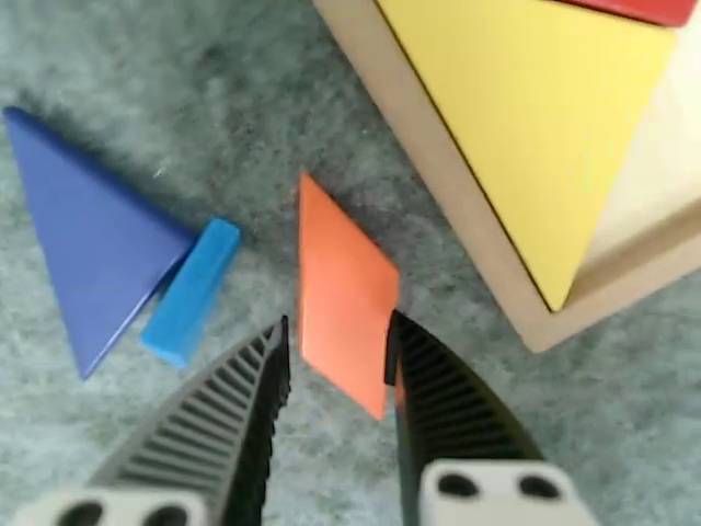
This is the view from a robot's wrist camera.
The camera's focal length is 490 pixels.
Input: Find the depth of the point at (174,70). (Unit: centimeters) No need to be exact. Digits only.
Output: 11
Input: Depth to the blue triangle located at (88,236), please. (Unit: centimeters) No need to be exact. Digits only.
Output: 12
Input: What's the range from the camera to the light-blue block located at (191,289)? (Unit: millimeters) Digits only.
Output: 119
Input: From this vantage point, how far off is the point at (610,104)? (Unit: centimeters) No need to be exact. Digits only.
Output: 11
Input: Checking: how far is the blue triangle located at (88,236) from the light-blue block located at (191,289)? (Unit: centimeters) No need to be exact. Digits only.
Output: 3
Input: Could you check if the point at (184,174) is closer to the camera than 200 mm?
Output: yep
